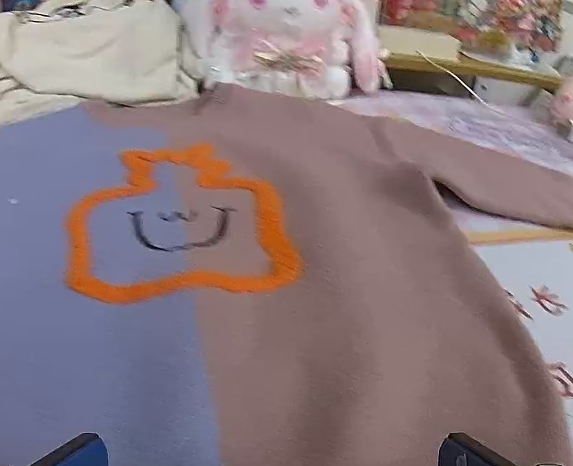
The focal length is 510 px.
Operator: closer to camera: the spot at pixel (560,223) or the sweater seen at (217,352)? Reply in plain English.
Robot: Pretty sure it's the sweater seen at (217,352).
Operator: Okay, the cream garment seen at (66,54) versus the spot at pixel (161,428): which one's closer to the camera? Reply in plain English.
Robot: the spot at pixel (161,428)
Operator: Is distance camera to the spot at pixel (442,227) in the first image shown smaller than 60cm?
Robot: Yes
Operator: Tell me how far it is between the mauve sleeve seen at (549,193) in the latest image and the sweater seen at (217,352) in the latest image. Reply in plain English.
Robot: Straight line: 35.5cm.
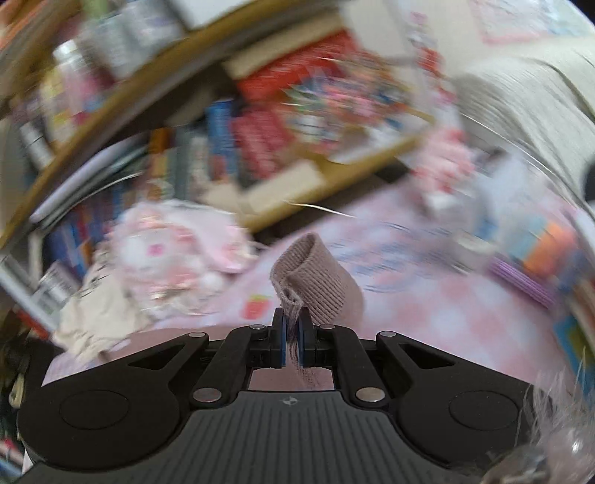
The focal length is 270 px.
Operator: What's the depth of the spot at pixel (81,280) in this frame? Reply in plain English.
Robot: About 53.1cm.
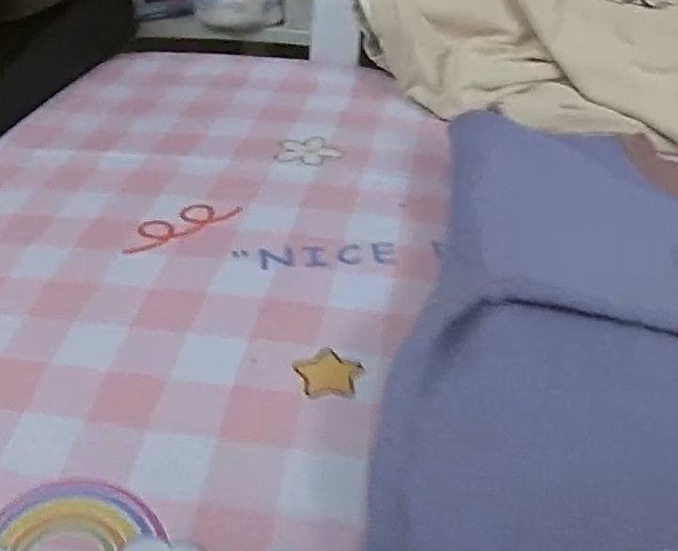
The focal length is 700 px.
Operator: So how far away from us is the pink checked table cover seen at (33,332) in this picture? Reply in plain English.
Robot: 28.1cm, roughly.
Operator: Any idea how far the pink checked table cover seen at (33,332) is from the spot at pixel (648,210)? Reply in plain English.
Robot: Roughly 31.6cm in a straight line.
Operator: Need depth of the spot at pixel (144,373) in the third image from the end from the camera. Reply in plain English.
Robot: The depth is 22.1cm.
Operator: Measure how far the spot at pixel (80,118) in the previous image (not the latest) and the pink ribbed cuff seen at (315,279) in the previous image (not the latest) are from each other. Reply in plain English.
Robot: They're about 50.1cm apart.
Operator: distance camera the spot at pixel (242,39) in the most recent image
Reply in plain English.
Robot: That's 62.0cm.
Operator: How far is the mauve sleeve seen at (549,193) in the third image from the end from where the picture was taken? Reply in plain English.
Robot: About 43.6cm.
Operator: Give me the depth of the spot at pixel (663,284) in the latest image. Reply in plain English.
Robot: That's 30.6cm.
